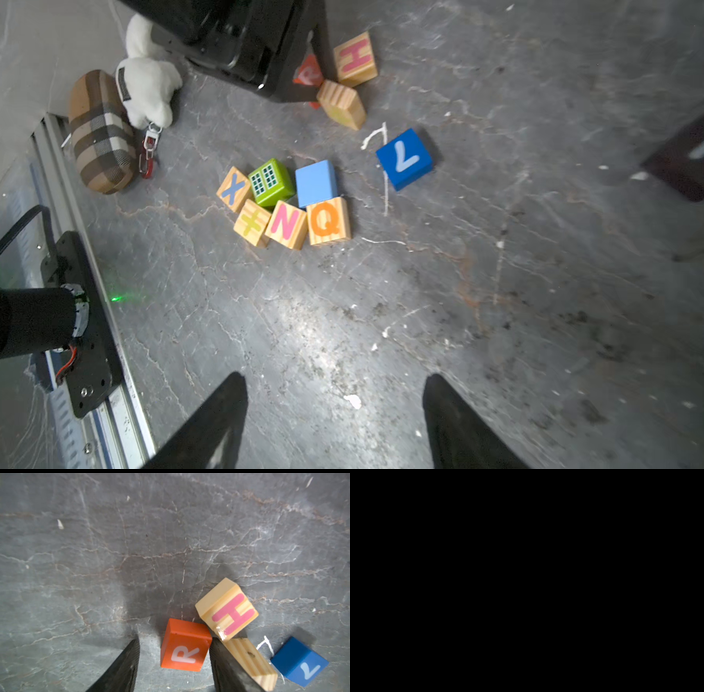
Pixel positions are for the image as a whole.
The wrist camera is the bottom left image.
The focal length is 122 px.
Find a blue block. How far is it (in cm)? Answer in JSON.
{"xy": [299, 661], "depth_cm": 10.0}
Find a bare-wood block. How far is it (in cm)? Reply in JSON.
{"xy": [250, 660], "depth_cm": 8.5}
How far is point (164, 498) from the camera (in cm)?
7.1
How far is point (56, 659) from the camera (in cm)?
9.2
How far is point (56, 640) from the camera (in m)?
0.088
